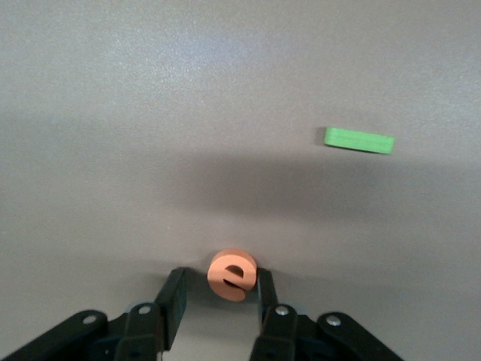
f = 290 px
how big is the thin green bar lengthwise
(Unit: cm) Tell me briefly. Around 3.2 cm long.
